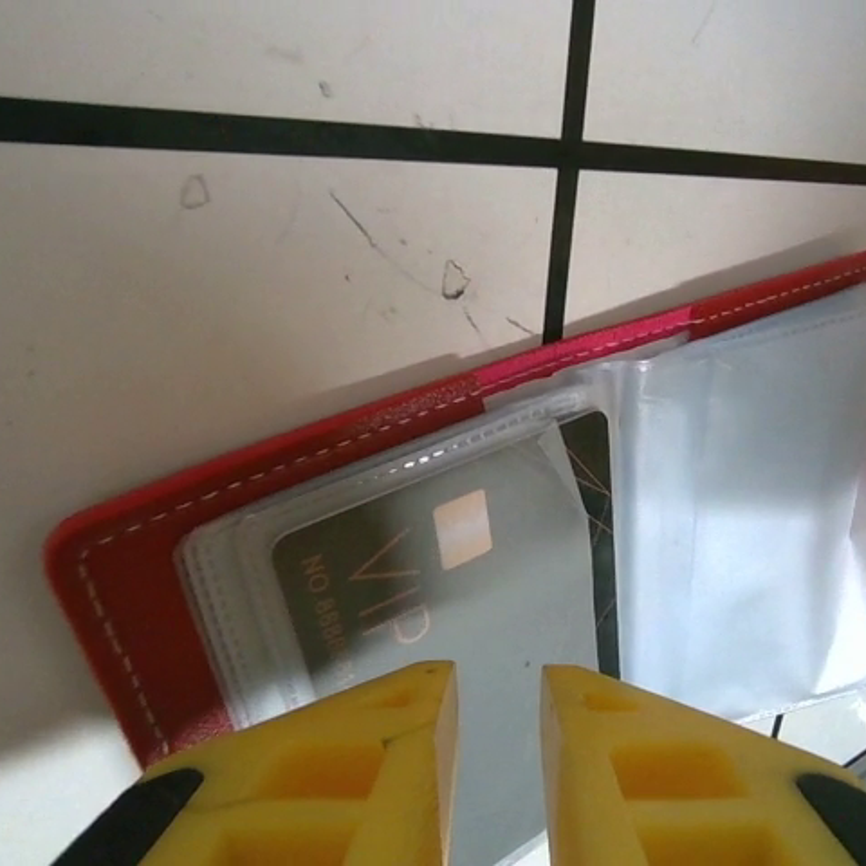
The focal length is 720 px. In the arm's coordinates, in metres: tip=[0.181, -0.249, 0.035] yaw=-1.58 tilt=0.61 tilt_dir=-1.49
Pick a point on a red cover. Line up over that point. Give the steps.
Red cover: pixel (114, 576)
Where the gripper would land: (432, 627)
Offset right in the picture: about -0.039 m
Offset up in the picture: about 0.020 m
Picture right, in the arm's axes = (cos(yaw), sin(yaw)) = (cos(-1.58), sin(-1.58)) = (-0.009, -1.000)
Picture up, in the arm's axes = (-sin(yaw), cos(yaw)) = (1.000, -0.009)
Move = offset right * picture right + offset up * picture up = -0.039 * (-0.009, -1.000) + 0.020 * (1.000, -0.009) = (0.020, 0.039) m
Goal = tip + move = (0.181, -0.249) + (0.020, 0.039) = (0.201, -0.210) m
Distance to move = sqrt(0.020^2 + 0.039^2) = 0.044 m
Lined up to begin with (within 0.02 m)? 0.044 >= 0.02, so no
